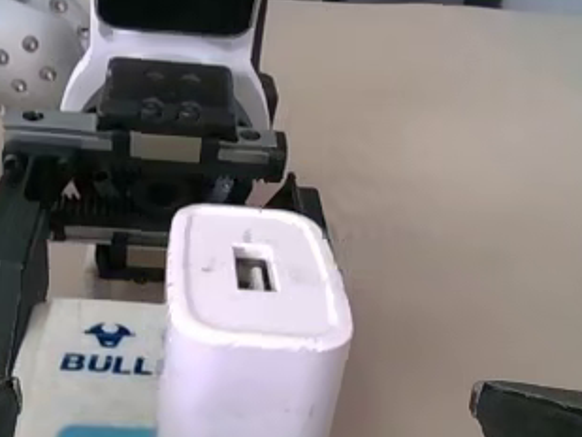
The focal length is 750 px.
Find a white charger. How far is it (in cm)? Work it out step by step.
Position in the image: (258, 338)
Endpoints: (158, 396), (334, 412)
Apparent span = √((334 - 158)² + (412 - 396)²) = 177 px
Actual span ≈ 2.3 cm
Distance from the camera = focal length × actual span / apparent span = 750 × 2.3 / 177 = 9.7 cm
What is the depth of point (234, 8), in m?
0.199
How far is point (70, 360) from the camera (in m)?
0.160
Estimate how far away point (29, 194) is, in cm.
19.6
